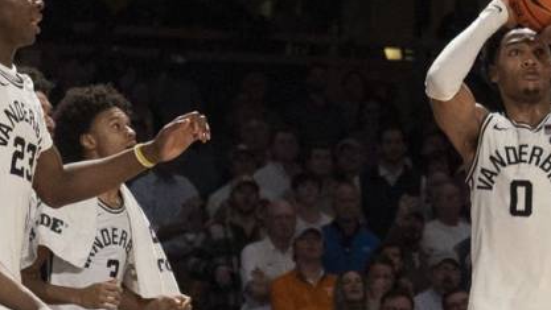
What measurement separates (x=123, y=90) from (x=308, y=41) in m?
2.46

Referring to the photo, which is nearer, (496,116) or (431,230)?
(496,116)

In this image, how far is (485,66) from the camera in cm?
749

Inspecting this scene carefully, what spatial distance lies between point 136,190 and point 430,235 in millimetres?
2071

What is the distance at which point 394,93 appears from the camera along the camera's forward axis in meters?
15.3

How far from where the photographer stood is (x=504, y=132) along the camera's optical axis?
7099mm

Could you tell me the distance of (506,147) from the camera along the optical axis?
7055 millimetres

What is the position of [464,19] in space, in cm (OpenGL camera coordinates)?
(168, 121, -1588)

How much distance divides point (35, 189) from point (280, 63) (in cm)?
856

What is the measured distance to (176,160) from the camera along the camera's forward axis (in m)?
13.2

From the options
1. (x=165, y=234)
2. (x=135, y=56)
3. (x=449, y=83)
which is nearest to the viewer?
(x=449, y=83)

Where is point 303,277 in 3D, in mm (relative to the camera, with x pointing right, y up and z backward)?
(178, -787, -11425)

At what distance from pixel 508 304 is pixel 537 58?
100 cm

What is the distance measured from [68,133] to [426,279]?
4535 millimetres

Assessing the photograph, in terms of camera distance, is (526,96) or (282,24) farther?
(282,24)

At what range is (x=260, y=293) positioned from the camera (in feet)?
38.0

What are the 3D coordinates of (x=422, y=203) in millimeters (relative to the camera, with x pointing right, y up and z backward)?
(1070, -357, -13002)

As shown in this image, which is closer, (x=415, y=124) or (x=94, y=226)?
(x=94, y=226)

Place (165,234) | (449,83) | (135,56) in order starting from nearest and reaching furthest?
(449,83), (165,234), (135,56)

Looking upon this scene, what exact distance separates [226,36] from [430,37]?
2166 millimetres

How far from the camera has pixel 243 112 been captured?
1387 centimetres

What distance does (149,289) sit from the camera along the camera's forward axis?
776 cm

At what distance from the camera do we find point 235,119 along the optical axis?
45.9 ft
